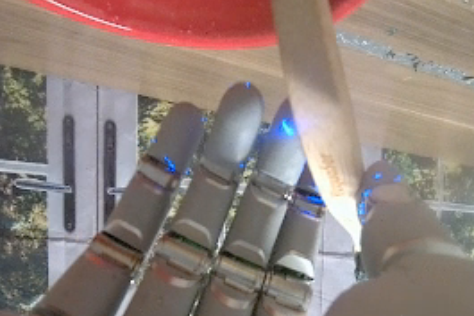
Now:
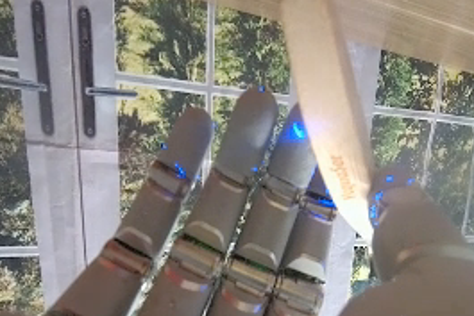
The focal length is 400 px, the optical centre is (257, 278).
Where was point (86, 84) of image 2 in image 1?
[109, 185]
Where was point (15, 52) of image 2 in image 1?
[45, 159]
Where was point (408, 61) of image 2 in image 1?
[408, 157]
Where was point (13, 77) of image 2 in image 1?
[41, 181]
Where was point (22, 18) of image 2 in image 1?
[54, 130]
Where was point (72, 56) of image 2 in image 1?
[96, 161]
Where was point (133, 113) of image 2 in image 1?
hidden
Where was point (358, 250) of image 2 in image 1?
out of view
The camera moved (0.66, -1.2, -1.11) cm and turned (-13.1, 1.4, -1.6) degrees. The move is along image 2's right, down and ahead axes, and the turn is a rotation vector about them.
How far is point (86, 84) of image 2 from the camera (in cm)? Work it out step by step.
Match in image 1: (109, 185)
Lens distortion: small, but non-square pixels can throw off triangulation
Depth ≈ 46.2 cm
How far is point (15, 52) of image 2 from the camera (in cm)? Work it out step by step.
Match in image 1: (45, 159)
Lens distortion: small, but non-square pixels can throw off triangulation
Depth ≈ 42.7 cm
